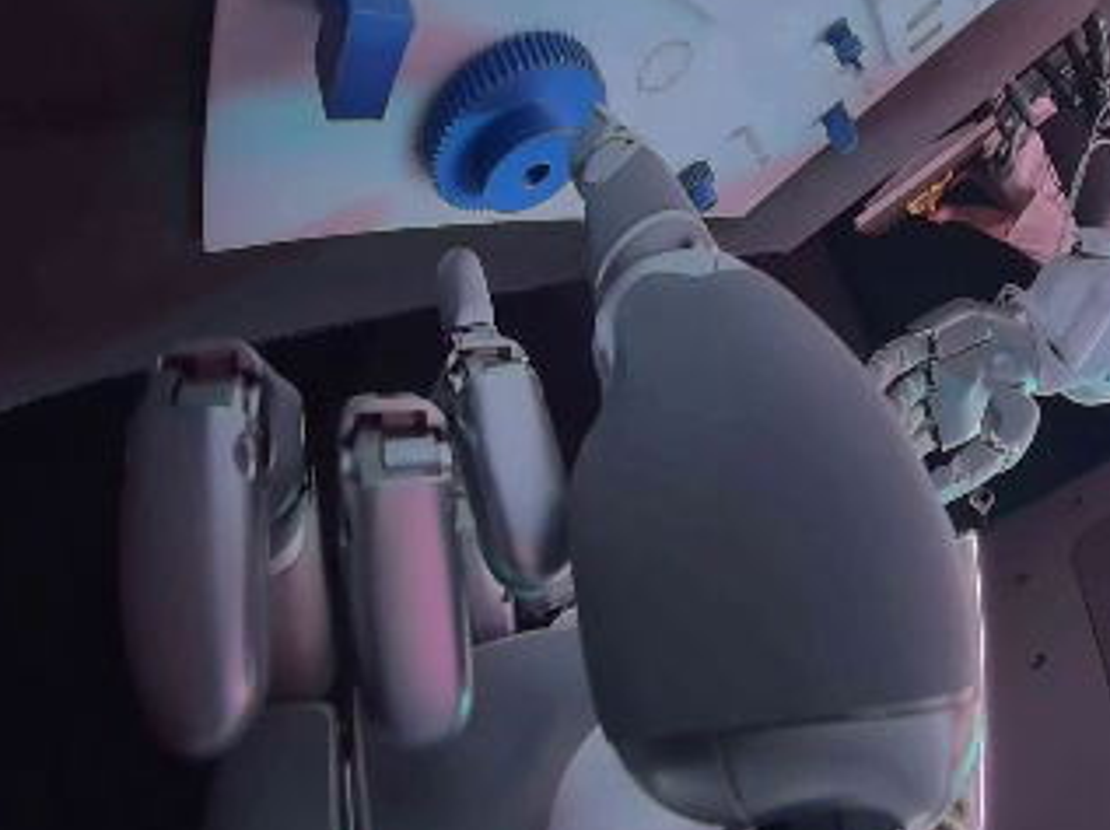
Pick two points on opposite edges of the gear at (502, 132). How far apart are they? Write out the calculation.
True span ≈ 5.1 cm
Edges: (467, 207), (550, 34)
Span in pixels = √((550 - 467)² + (207 - 34)²) = 192 px
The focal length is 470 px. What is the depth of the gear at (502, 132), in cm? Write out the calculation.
Depth = focal length · true span / span in pixels = 470 · 5.1 / 192 = 12.5 cm
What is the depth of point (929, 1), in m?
0.182
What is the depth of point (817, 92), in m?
0.247
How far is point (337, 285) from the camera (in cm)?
18.8
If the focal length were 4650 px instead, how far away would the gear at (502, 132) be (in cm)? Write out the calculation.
Depth = focal length · true span / span in pixels = 4650 · 5.1 / 192 = 123.5 cm
